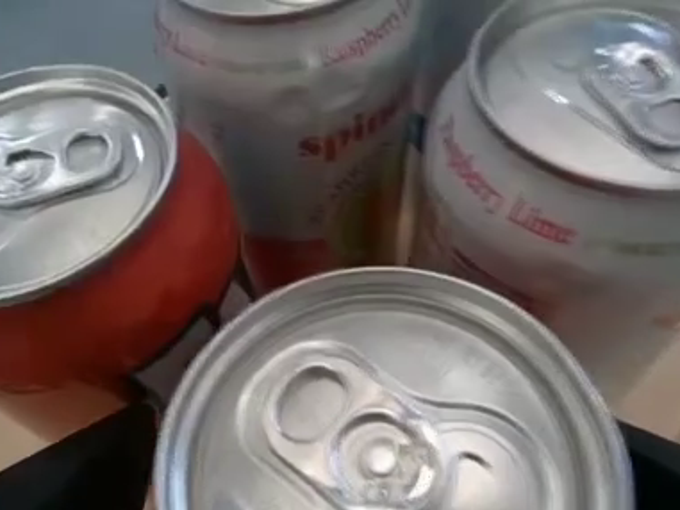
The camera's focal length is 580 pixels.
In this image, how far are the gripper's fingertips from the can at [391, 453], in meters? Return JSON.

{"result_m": 0.042}

